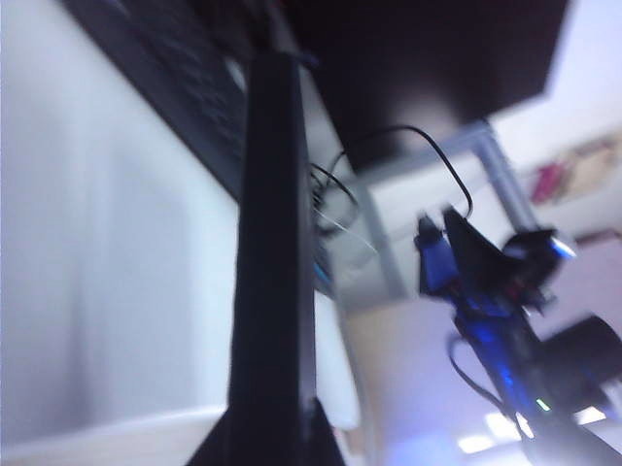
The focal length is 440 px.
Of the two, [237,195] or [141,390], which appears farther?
[237,195]

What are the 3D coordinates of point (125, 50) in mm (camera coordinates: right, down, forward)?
(-98, -93, 225)

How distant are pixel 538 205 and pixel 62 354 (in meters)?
1.553

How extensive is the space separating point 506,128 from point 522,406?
771 millimetres

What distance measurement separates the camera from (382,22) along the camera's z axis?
1.559 feet

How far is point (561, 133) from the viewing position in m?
1.088

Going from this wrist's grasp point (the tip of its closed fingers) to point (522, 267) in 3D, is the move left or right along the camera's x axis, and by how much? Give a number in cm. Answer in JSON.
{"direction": "right", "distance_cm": 18.0}

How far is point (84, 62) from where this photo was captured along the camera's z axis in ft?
0.686

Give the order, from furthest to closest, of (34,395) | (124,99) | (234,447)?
1. (124,99)
2. (34,395)
3. (234,447)

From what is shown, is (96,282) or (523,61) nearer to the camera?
(96,282)

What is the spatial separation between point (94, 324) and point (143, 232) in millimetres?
61

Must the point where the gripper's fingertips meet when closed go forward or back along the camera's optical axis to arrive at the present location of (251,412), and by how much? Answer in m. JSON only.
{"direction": "back", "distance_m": 0.022}

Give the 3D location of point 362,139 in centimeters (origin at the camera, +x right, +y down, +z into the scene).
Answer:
(6.4, -13.9, 64.3)

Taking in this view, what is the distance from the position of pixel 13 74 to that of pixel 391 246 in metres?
0.760

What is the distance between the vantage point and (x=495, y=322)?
394 mm

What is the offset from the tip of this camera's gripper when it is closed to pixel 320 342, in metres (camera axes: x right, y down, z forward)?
(0.010, 0.077, 0.373)

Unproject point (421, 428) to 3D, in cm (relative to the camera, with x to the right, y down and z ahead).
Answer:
(14.8, 28.3, 64.5)

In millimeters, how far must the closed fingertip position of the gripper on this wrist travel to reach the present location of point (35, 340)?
82

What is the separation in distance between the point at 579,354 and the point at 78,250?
1.319 feet

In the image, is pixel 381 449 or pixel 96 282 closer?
pixel 96 282

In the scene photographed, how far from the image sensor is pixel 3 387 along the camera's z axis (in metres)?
0.115

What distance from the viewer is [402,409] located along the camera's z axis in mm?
658

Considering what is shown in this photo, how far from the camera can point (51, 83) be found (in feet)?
0.588

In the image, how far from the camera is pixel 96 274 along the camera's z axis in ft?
0.544

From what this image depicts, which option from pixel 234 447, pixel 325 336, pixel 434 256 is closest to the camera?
pixel 234 447

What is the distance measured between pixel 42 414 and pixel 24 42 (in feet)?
0.458

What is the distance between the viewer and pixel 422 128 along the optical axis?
2.150 ft
